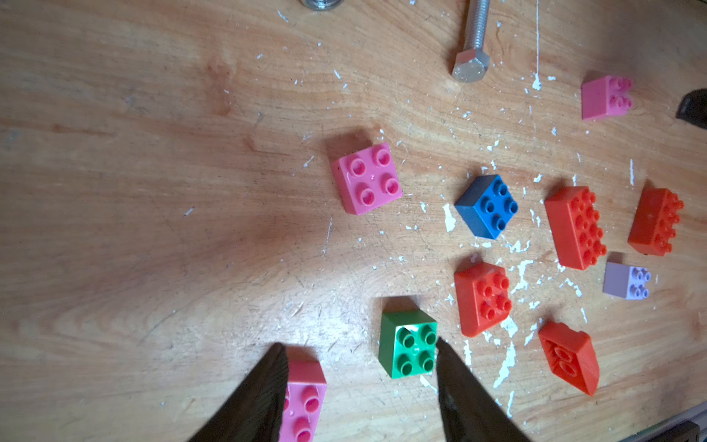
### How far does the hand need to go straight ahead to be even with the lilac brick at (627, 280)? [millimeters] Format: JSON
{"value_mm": 132}

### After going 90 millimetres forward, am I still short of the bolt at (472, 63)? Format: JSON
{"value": true}

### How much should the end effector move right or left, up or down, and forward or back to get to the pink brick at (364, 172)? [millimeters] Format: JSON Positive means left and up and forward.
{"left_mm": -4, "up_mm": 46, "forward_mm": 67}

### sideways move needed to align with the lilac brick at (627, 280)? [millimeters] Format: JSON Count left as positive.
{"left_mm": -273}

